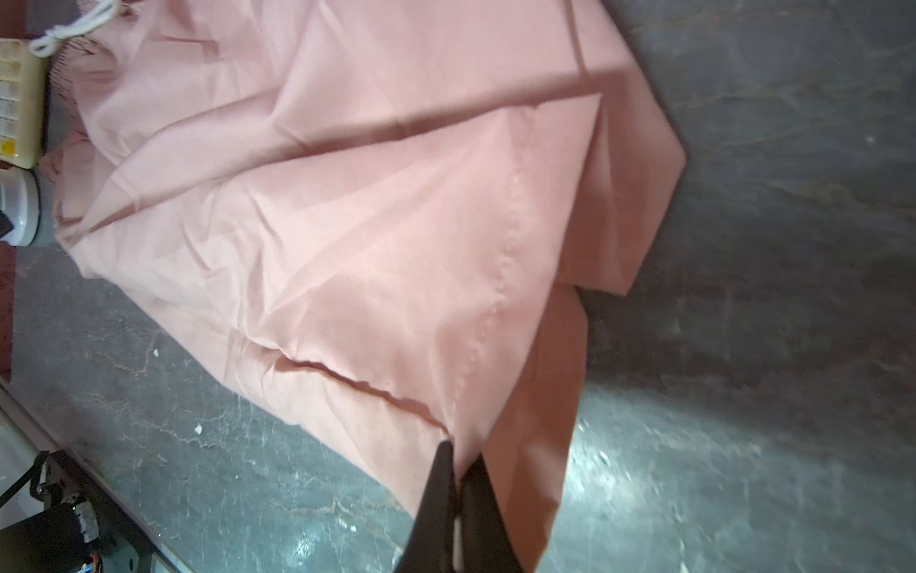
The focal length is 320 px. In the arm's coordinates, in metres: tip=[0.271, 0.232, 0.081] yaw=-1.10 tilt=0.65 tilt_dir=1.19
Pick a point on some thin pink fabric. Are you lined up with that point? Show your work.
Thin pink fabric: at (351, 184)
Going straight down, the gripper lands at: (512, 391)
Gap right in the picture ≈ -0.059 m
Gap up in the picture ≈ 0.089 m
Picture right, in the arm's axes = (cos(yaw), sin(yaw)) = (cos(-1.10), sin(-1.10)) = (0.454, -0.891)
Picture up, in the arm's axes = (-sin(yaw), cos(yaw)) = (0.891, 0.454)
Move = gap right × picture right + gap up × picture up = -0.059 × (0.454, -0.891) + 0.089 × (0.891, 0.454) = (0.053, 0.093) m
Target = tip + move = (0.271, 0.232) + (0.053, 0.093) = (0.324, 0.325) m
Distance to move = √(0.053² + 0.093²) = 0.107 m
Lined up (within 0.02 m)? 0.107 ≥ 0.02, so no
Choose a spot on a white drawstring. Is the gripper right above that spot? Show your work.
White drawstring: at (81, 26)
Going straight down, the gripper lands at: (512, 391)
Gap right in the picture ≈ -0.335 m
Gap up in the picture ≈ 0.241 m
Picture right, in the arm's axes = (cos(yaw), sin(yaw)) = (cos(-1.10), sin(-1.10)) = (0.454, -0.891)
Picture up, in the arm's axes = (-sin(yaw), cos(yaw)) = (0.891, 0.454)
Move = gap right × picture right + gap up × picture up = -0.335 × (0.454, -0.891) + 0.241 × (0.891, 0.454) = (0.063, 0.408) m
Target = tip + move = (0.271, 0.232) + (0.063, 0.408) = (0.334, 0.640) m
Distance to move = √(0.063² + 0.408²) = 0.413 m
Lined up (within 0.02 m)? 0.413 ≥ 0.02, so no
